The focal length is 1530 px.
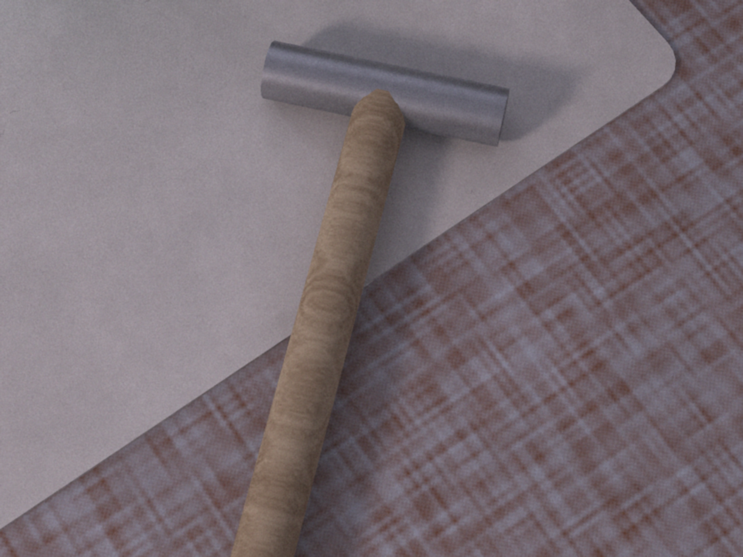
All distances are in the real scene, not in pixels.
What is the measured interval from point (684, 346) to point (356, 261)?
0.486 feet

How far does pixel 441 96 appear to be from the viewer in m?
0.682

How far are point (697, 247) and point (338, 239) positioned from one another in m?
0.162

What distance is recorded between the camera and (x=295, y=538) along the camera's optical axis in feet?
2.022

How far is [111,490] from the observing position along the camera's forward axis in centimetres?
64.4

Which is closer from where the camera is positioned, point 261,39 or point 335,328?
point 335,328

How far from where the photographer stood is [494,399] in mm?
658

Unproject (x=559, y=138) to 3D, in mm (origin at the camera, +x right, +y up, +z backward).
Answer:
(87, 65, -704)

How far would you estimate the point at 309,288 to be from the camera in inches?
25.68

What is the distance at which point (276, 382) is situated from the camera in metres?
0.662

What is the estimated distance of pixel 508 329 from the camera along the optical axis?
0.670m

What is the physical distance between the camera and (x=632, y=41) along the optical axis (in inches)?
28.45

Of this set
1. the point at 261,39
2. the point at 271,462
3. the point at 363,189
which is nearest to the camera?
the point at 271,462

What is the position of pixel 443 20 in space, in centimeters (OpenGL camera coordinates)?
(3.4, 12.3, -72.8)

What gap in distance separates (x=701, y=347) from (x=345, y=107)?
0.625 ft

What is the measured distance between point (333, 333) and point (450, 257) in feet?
0.241

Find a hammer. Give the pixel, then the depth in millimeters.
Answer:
(342, 254), 655 millimeters

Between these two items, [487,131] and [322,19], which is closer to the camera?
[487,131]
